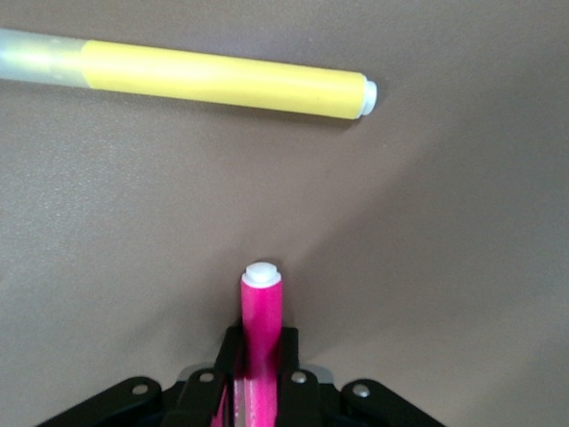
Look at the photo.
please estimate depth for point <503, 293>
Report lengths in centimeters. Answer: 16.3 cm
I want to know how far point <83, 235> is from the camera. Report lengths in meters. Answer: 0.143 m
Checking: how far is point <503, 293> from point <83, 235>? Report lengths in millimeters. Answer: 178 mm
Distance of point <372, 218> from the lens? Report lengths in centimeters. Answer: 15.0 cm
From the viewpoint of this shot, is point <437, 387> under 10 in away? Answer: Yes
